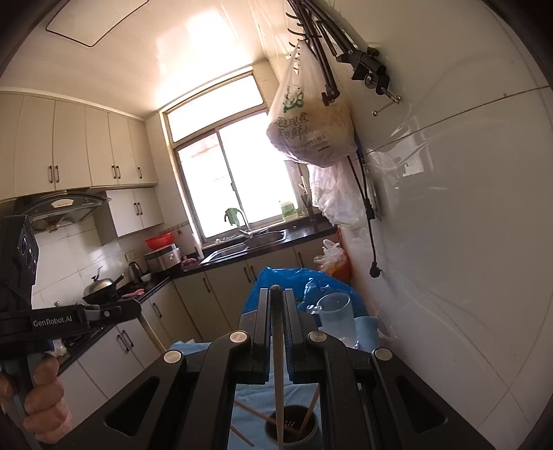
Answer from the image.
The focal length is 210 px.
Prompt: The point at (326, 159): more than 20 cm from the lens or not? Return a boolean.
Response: true

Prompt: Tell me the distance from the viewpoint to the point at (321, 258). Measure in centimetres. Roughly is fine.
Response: 135 cm

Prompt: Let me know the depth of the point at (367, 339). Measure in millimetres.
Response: 473 mm

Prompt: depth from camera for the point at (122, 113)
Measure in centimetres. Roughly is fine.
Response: 153 cm

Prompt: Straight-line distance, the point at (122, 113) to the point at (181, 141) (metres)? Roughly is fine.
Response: 0.80 m

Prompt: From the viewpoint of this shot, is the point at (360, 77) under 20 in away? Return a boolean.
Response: true

